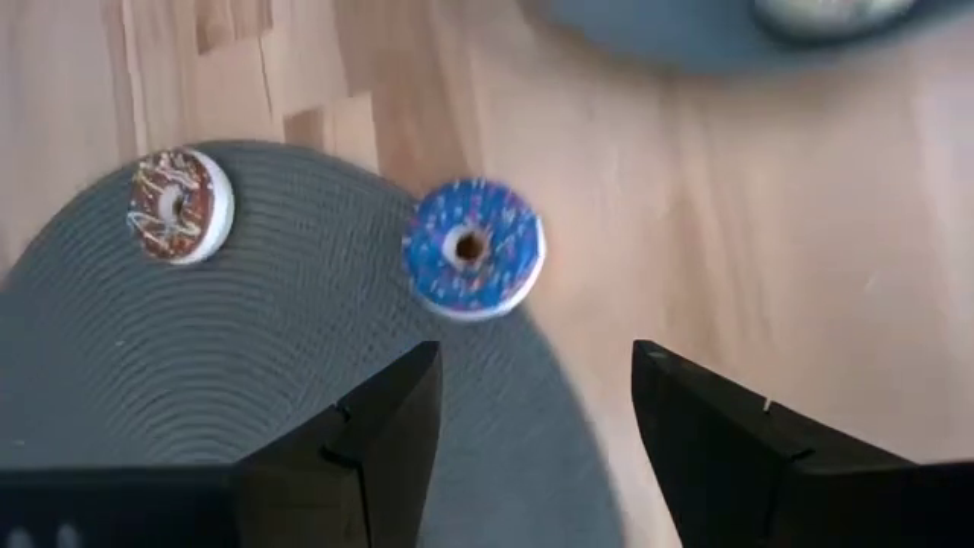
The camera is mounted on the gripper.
Input: Does the ray from the fingers go within 1 cm of the tiny blue sprinkled donut near (475, 236)? Return a boolean.
Output: false
Input: Give me the side offset to the tiny cream donut near (180, 204), measured from the fingertips.
Output: From here, 14.4 cm to the left.
Input: To line the hand up with the round dark grey plate near (171, 363), how far left or right, and how far up or down?
Output: Just 16.3 cm to the left and 6.2 cm down.
Input: My camera shows the tiny cream donut near (180, 204); should I move up or down in this frame to point straight at it?
Output: That's a move up.
Input: Along the approach vector, what's the offset from the TCP to the tiny cream donut near (180, 204)?
Output: Around 10.8 cm forward.
